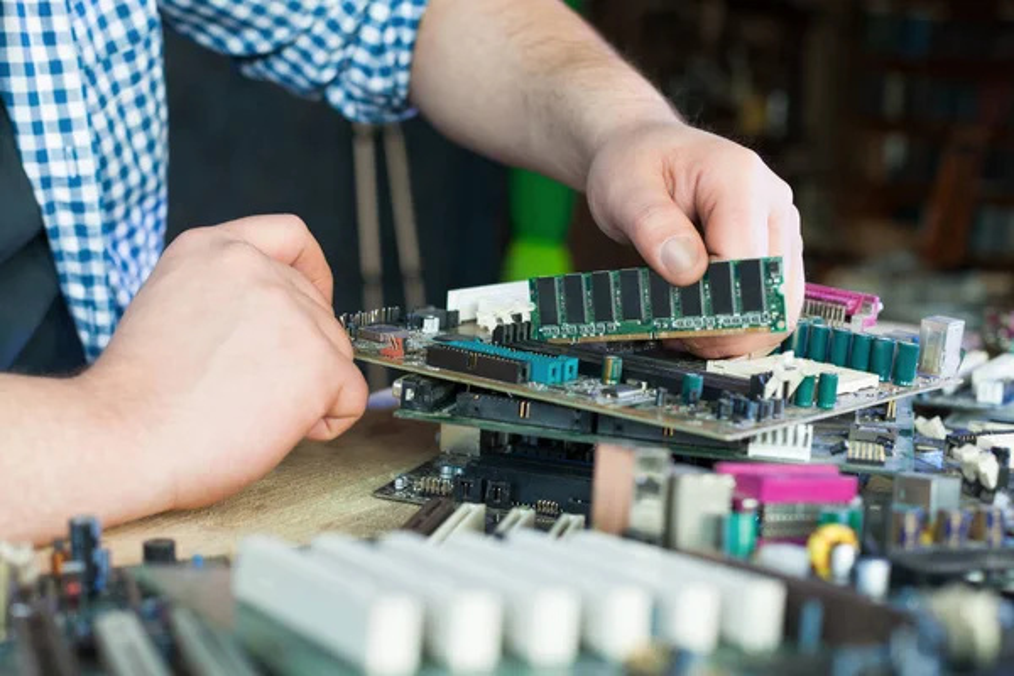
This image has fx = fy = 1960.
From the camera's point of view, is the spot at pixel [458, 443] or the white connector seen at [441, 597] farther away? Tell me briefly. I'd go with the spot at pixel [458, 443].
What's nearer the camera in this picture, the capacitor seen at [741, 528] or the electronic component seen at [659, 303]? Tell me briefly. It looks like the capacitor is nearer.
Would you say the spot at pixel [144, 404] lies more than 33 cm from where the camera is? yep
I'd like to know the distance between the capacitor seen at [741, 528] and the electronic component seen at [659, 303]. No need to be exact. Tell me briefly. Close to 20 cm.
